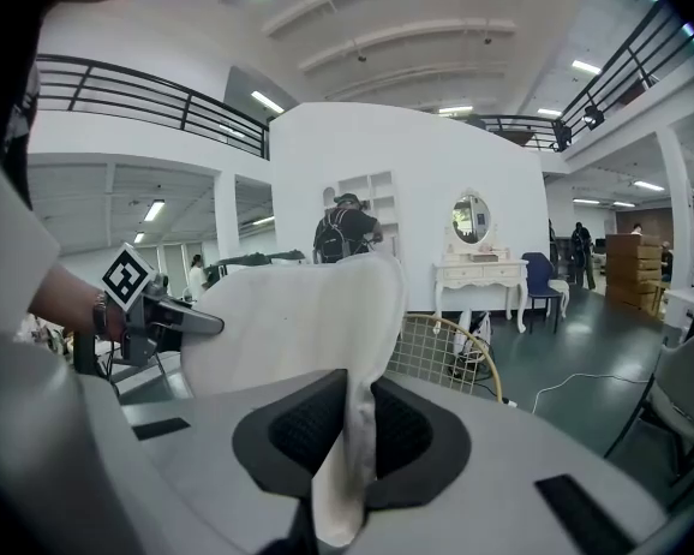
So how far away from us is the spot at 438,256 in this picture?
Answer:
I'd say 1.96 metres.
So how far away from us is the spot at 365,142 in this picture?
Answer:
I'd say 2.05 metres.
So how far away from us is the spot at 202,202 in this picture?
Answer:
I'd say 3.30 metres.
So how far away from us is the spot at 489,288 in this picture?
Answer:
I'd say 1.77 metres.
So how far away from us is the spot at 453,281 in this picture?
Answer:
I'd say 1.61 metres.
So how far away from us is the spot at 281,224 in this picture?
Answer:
I'd say 2.83 metres.
